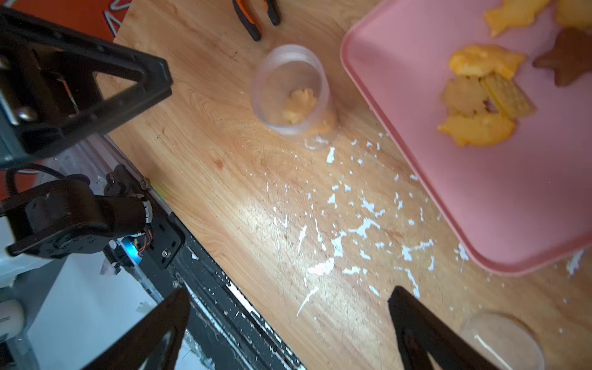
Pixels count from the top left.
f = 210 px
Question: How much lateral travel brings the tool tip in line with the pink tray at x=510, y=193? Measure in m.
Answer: 0.226 meters right

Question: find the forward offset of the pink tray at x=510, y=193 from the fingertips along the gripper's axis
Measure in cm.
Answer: about 12.5 centimeters

